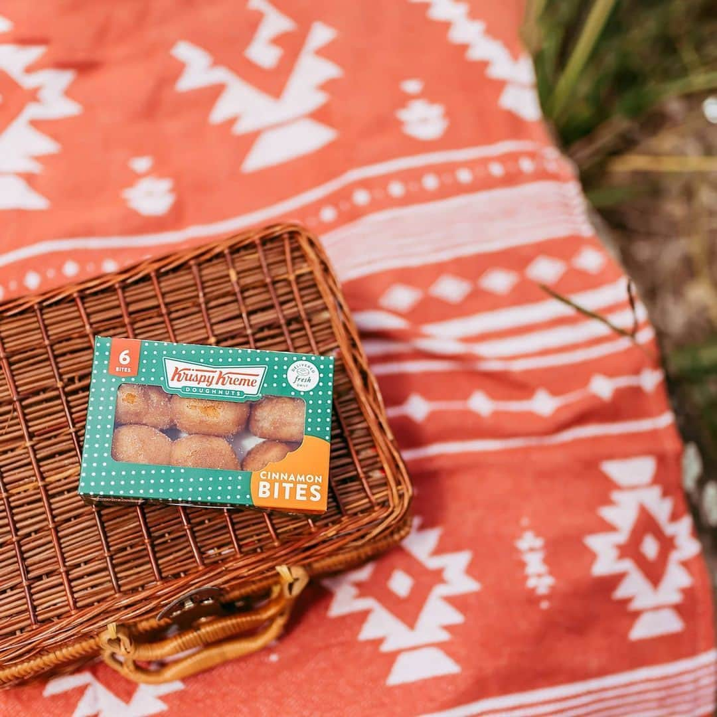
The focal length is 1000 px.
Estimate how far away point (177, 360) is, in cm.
72.5
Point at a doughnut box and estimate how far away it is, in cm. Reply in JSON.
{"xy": [208, 427], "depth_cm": 71.3}
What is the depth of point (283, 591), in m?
0.773
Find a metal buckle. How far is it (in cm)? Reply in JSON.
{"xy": [194, 604], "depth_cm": 73.3}
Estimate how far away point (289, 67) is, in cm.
94.3
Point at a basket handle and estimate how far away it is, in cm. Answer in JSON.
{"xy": [204, 638], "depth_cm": 77.6}
